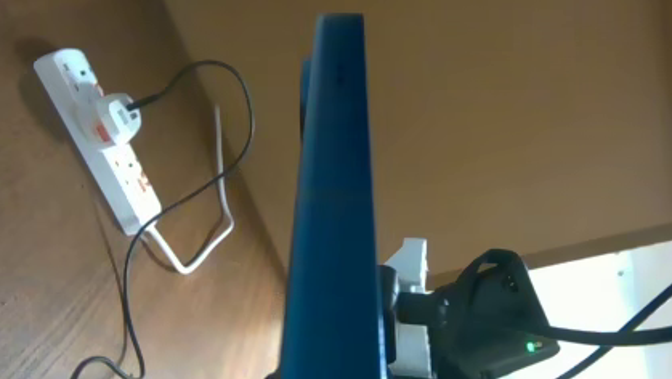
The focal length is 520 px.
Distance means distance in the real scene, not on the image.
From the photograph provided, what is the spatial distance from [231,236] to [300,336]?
0.809m

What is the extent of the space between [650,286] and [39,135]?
3.175 m

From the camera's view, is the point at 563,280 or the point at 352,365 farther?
the point at 563,280

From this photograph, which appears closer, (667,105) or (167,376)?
(167,376)

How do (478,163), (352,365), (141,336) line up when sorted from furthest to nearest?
(478,163)
(141,336)
(352,365)

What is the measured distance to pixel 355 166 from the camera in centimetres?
9.5

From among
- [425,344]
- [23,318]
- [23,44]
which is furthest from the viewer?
[23,44]

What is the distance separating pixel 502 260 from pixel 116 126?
15.69 inches

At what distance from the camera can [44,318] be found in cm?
43.9

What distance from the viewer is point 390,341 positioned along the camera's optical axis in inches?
9.00

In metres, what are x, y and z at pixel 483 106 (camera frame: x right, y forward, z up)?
(0.251, 0.881, 0.140)

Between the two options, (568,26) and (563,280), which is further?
(563,280)

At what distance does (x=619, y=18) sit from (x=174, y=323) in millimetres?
790

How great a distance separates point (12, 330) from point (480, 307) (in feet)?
1.159

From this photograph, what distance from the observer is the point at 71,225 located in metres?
0.504

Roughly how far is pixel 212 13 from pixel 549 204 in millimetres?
681

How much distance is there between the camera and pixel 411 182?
951mm

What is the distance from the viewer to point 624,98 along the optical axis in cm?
85.1

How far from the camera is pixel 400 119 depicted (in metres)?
0.908

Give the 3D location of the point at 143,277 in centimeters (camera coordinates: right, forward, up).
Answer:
(-21.7, 59.1, -9.9)

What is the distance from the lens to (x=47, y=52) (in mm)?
545

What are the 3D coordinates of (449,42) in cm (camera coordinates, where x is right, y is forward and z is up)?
(18.6, 84.8, 23.9)

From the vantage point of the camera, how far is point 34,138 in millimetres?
491
